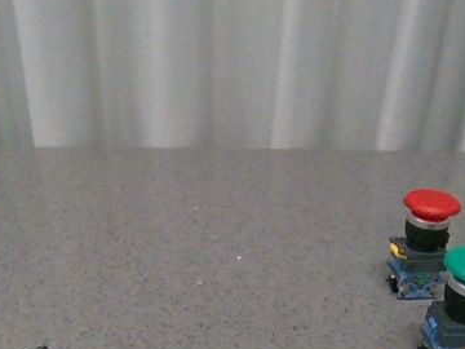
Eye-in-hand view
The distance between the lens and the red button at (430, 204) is 35.1 centimetres.
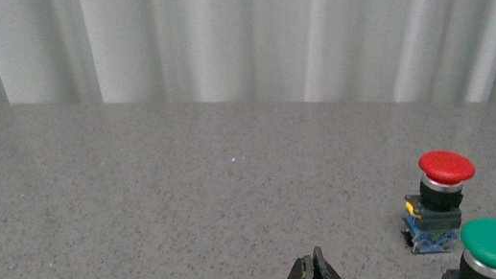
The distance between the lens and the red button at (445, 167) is 27.2 centimetres.
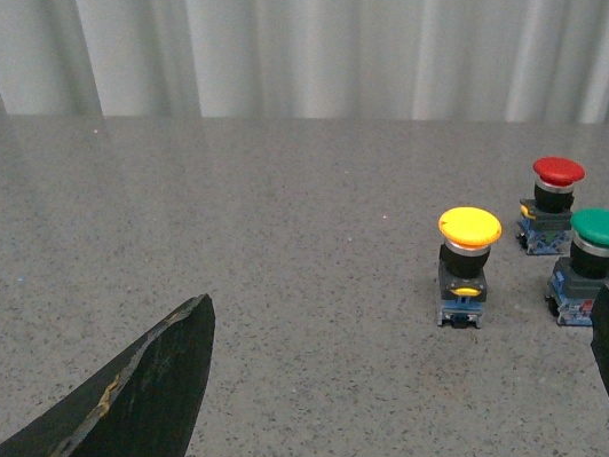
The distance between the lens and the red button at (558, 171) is 35.1 centimetres.
